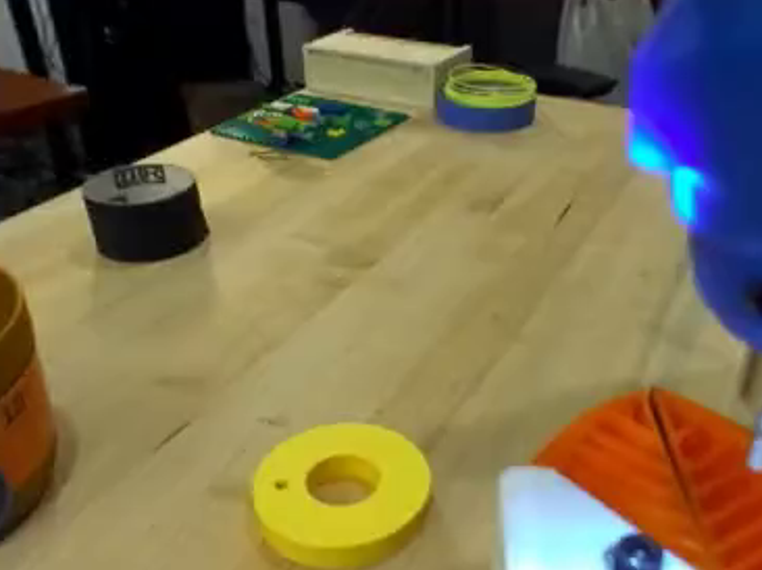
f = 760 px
Prompt: Check whether the width of the black tape roll is under 3.5 centimeters.
Response: Nope.

Prompt: Where along the depth axis is the black tape roll, counting from the camera?
Response: Around 57.7 centimeters.

